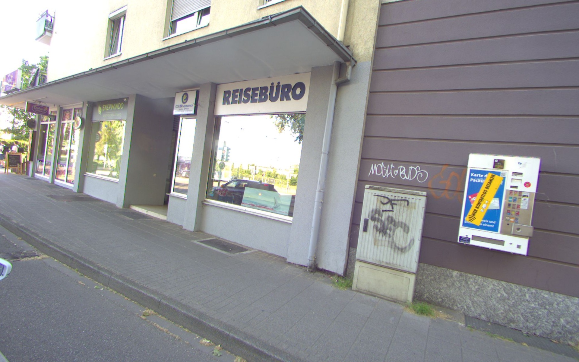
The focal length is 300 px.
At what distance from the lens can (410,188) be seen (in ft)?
13.3

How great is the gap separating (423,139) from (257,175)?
23.5 ft

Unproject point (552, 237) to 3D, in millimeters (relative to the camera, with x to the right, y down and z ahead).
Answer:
(2910, 517, 3310)

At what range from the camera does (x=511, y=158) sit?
10.9ft

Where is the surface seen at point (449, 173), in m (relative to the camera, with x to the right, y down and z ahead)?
(2.04, -0.19, 3.83)

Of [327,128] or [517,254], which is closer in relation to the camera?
[517,254]

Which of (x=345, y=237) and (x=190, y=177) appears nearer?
(x=345, y=237)

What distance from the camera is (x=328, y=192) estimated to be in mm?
4539

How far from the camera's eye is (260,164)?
1047 cm

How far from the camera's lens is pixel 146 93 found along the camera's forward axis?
815 centimetres

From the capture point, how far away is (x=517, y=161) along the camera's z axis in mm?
3278

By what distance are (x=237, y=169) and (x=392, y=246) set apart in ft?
19.9

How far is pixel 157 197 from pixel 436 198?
8.10 meters

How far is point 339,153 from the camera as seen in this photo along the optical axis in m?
4.47

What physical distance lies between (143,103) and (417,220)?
26.6 ft

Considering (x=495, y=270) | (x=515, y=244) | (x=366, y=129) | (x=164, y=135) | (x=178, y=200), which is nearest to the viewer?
(x=515, y=244)

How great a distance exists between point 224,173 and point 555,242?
538cm

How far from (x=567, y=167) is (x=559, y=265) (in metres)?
1.04

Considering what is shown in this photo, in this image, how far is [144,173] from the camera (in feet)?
29.1

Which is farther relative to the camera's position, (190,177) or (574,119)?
(190,177)

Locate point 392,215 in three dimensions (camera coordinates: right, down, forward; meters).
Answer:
(1.30, 0.32, 3.80)

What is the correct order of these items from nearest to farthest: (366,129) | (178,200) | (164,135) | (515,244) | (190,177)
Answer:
(515,244) → (366,129) → (190,177) → (178,200) → (164,135)

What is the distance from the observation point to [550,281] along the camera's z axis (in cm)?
330
